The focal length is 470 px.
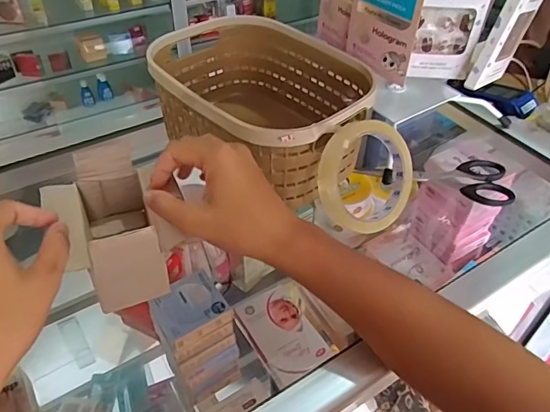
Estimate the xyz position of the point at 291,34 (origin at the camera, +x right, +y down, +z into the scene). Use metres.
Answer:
(0.018, -0.181, 0.483)

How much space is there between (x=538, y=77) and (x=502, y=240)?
566mm

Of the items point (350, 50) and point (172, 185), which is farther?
point (350, 50)

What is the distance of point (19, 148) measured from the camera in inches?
71.05

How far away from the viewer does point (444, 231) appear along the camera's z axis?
0.604m

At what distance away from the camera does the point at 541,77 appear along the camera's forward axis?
1.067 m

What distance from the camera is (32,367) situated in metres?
0.712

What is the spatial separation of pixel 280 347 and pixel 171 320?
0.150m

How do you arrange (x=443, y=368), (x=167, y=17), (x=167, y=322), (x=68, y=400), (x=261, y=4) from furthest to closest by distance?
(x=261, y=4)
(x=167, y=17)
(x=68, y=400)
(x=167, y=322)
(x=443, y=368)

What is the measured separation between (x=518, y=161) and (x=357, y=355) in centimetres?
34.1

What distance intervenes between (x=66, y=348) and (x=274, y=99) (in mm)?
508

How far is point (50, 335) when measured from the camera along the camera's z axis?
2.377ft

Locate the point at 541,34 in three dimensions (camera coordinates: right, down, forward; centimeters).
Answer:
(124.4, -80.3, 211.5)

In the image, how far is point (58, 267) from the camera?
295 mm

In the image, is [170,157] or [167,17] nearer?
[170,157]

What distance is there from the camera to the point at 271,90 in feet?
1.822

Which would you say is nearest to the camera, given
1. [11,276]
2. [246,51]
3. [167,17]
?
[11,276]

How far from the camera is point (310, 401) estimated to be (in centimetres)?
53.9

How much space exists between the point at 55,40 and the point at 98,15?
175 mm

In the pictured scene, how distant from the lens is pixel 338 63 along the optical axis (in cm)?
46.0

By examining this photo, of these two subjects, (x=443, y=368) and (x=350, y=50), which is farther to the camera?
(x=350, y=50)

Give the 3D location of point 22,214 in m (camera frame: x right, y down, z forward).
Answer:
(-0.169, 0.005, 0.318)

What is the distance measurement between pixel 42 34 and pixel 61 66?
4.73 inches
